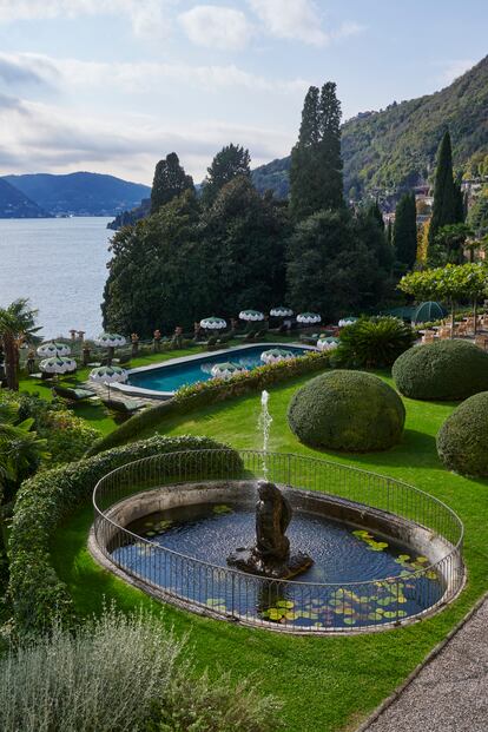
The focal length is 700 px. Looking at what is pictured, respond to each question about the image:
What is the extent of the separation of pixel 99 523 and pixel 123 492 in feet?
9.49

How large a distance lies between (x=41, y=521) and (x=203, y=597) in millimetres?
3557

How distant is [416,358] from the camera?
23969 millimetres

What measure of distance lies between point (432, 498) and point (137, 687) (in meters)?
8.57

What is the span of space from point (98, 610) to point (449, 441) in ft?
32.7

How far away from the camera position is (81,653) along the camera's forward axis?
26.7 feet

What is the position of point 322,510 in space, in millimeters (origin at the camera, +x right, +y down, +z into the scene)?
(1835, 3394, 16359)

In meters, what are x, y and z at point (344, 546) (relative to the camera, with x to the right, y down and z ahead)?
(2.13, 3.81, 14.75)

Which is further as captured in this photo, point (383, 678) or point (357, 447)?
point (357, 447)

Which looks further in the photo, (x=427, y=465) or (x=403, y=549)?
(x=427, y=465)

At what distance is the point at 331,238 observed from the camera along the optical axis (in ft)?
152

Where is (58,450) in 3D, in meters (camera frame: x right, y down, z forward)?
(-5.09, 2.33, 19.16)

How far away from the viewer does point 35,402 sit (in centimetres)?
2194

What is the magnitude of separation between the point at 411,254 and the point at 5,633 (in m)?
59.9

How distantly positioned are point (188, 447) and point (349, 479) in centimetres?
417

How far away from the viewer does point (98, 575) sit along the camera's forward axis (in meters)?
12.4

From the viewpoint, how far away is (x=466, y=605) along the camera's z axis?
11.6m

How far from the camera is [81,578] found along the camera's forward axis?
1237cm

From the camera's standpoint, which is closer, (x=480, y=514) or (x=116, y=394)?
(x=480, y=514)

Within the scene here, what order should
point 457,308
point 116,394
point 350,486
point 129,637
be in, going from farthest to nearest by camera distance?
point 457,308 → point 116,394 → point 350,486 → point 129,637

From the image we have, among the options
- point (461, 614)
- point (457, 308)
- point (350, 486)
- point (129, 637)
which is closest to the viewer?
point (129, 637)

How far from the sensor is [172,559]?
13.8m

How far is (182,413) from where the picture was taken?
2456 cm
